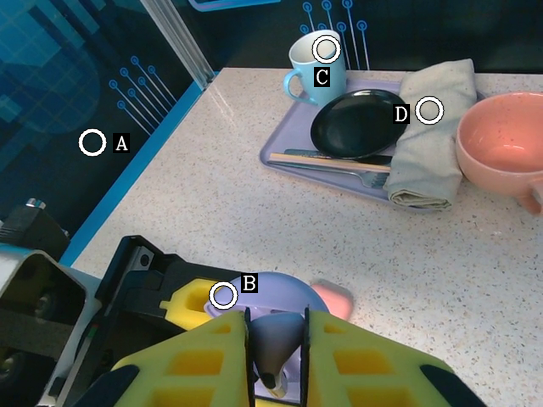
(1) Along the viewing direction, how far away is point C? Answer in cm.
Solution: 53.9
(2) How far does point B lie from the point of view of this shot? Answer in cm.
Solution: 11.4
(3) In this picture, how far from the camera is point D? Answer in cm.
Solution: 47.4
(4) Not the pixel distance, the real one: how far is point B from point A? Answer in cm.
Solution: 68.6
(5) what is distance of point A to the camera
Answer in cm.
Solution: 68.0
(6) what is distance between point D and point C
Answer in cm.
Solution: 19.2
